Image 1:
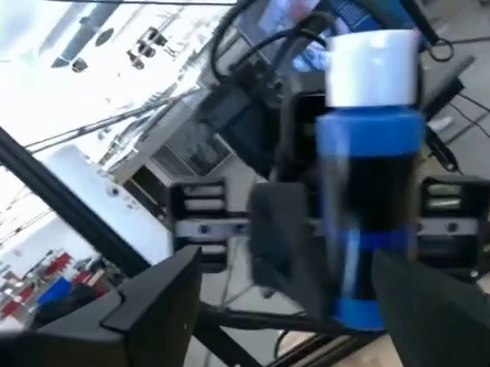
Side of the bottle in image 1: right.
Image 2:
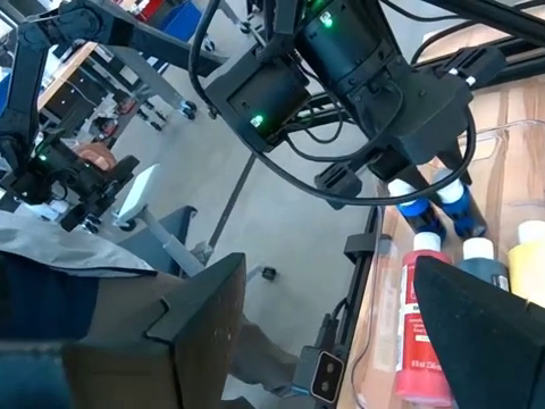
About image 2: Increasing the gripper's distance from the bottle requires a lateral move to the left.
